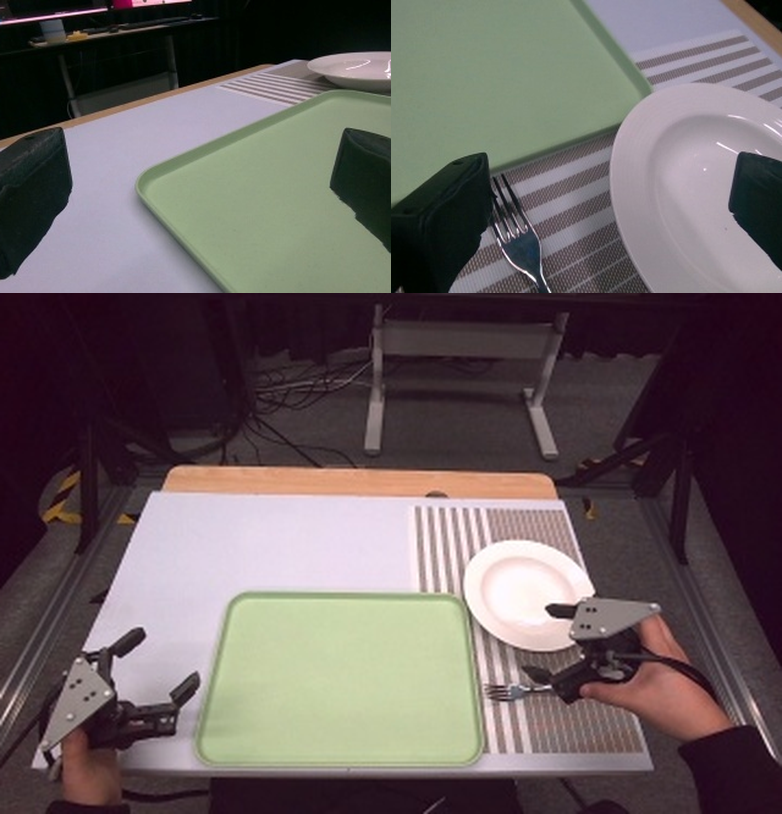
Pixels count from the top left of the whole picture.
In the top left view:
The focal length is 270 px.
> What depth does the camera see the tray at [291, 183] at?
Along the camera's viewing axis, the tray at [291, 183] is 25.9 cm out.
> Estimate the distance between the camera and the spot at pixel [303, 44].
The camera's distance to the spot at pixel [303, 44] comes out to 119.8 cm.
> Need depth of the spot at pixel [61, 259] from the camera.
From the lens, the spot at pixel [61, 259] is about 20.2 cm away.
